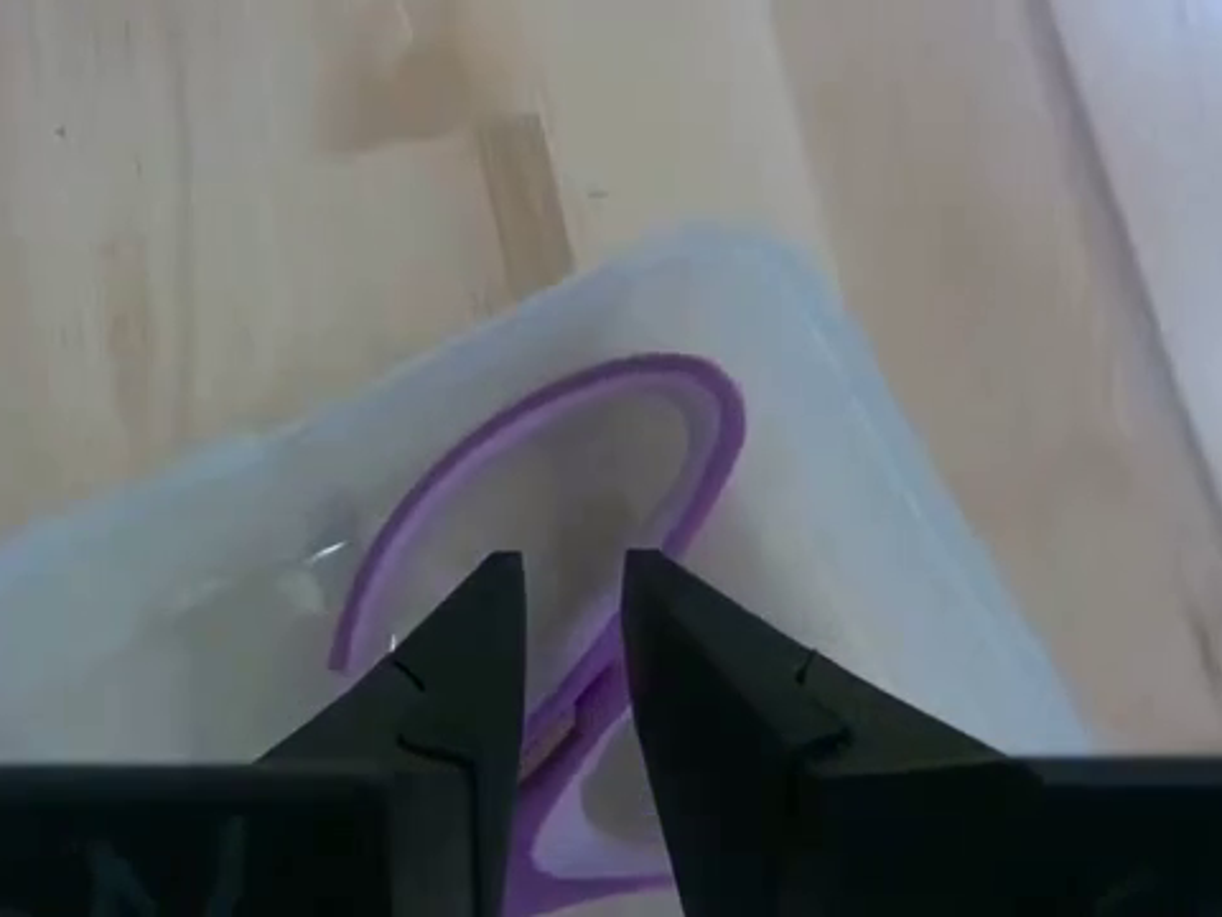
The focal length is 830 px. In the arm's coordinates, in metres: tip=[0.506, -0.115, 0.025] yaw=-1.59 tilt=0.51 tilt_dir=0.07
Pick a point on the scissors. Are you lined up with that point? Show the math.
Scissors: at (556, 485)
Where the gripper would land: (581, 594)
Offset right in the picture ≈ -0.004 m
Offset up in the picture ≈ 0.018 m
Picture right, in the arm's axes = (cos(yaw), sin(yaw)) = (cos(-1.59), sin(-1.59)) = (-0.019, -1.000)
Picture up, in the arm's axes = (-sin(yaw), cos(yaw)) = (1.000, -0.019)
Move = offset right * picture right + offset up * picture up = -0.004 * (-0.019, -1.000) + 0.018 * (1.000, -0.019) = (0.018, 0.004) m
Target = tip + move = (0.506, -0.115) + (0.018, 0.004) = (0.524, -0.111) m
Distance to move = sqrt(0.018^2 + 0.004^2) = 0.018 m
Lined up (within 0.02 m)? 0.018 < 0.02, so yes
